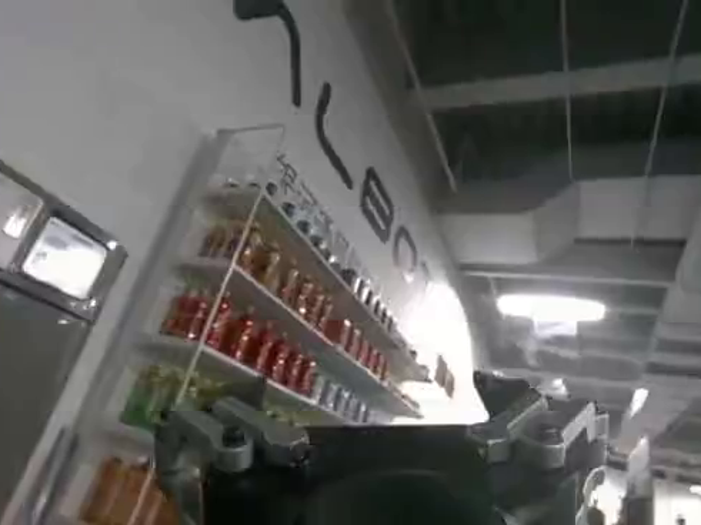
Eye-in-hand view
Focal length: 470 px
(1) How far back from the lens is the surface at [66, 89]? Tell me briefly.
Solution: It's roughly 1.53 m from the lens.
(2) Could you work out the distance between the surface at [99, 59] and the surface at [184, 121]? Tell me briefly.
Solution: That's roughly 0.40 m.
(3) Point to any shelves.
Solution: [269, 308]
